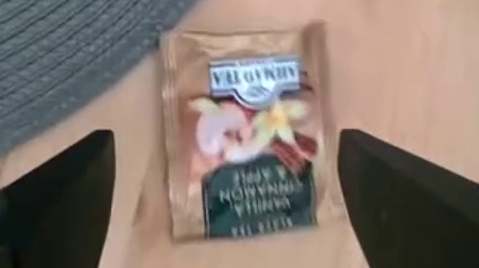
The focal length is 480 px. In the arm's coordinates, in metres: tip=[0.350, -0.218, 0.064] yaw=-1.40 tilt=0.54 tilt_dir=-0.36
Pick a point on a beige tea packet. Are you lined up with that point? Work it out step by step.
Beige tea packet: at (245, 148)
Spot straight below the gripper: (165, 144)
Gap right in the image ≈ 0.029 m
Gap up in the image ≈ -0.002 m
Image right, in the arm's axes = (cos(yaw), sin(yaw)) = (cos(-1.40), sin(-1.40)) = (0.170, -0.985)
Image up, in the arm's axes = (-sin(yaw), cos(yaw)) = (0.985, 0.170)
Move = gap right * image right + gap up * image up = 0.029 * (0.170, -0.985) + (-0.002) * (0.985, 0.170) = (0.003, -0.029) m
Target = tip + move = (0.350, -0.218) + (0.003, -0.029) = (0.353, -0.247) m
Length of the move = sqrt(0.003^2 + (-0.029)^2) = 0.029 m
Lined up (within 0.02 m)? 0.029 >= 0.02, so no
